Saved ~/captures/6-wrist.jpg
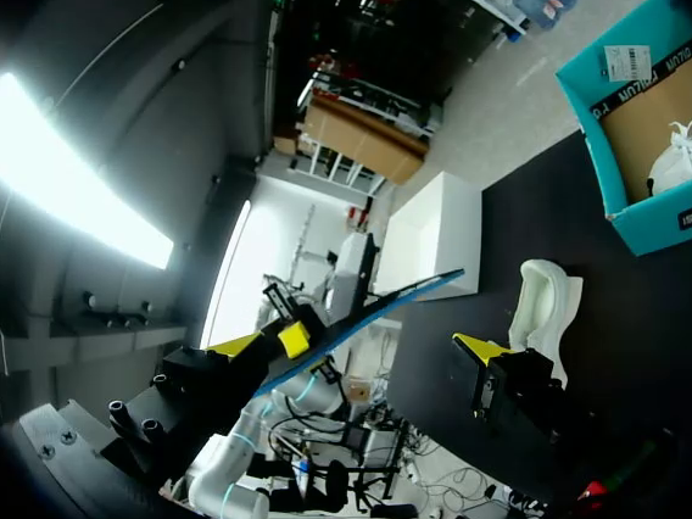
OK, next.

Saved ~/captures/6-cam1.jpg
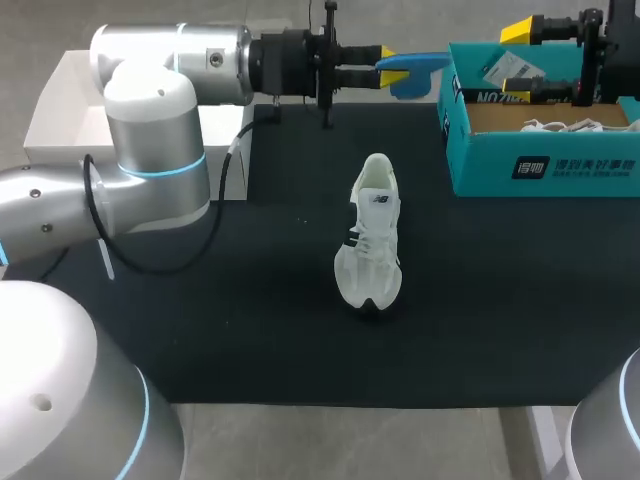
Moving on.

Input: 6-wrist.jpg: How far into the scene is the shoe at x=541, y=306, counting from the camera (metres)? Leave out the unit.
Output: 0.34
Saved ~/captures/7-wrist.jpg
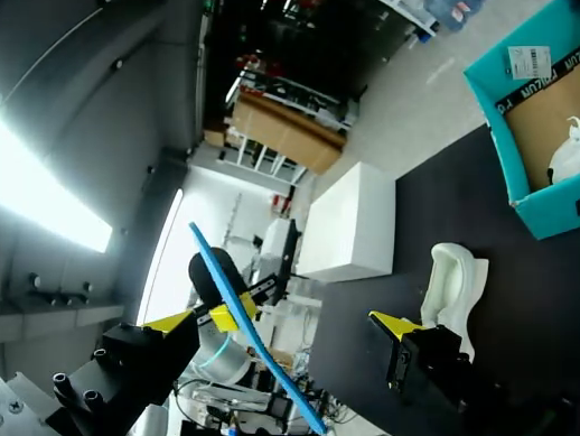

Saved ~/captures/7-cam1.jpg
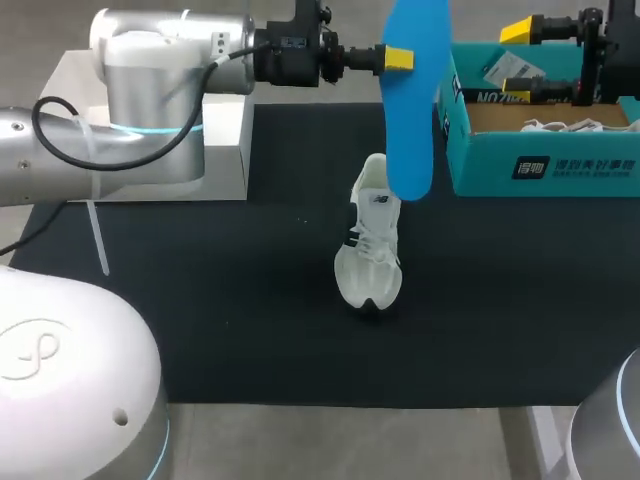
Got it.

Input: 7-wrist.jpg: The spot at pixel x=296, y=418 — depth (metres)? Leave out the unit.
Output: 1.50
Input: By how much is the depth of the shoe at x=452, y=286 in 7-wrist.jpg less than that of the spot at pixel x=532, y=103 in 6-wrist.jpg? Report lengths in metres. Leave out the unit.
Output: 0.95
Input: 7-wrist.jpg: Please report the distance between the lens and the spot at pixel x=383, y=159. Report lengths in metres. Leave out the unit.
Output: 2.27
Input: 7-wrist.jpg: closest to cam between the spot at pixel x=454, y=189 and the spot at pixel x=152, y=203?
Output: spot at pixel x=454, y=189
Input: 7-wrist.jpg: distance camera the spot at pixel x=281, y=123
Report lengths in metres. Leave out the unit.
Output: 3.30
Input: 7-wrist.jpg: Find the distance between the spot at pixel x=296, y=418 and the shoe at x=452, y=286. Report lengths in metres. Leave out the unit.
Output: 1.98
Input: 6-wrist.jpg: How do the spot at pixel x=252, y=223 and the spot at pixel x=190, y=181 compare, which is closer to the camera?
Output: spot at pixel x=190, y=181
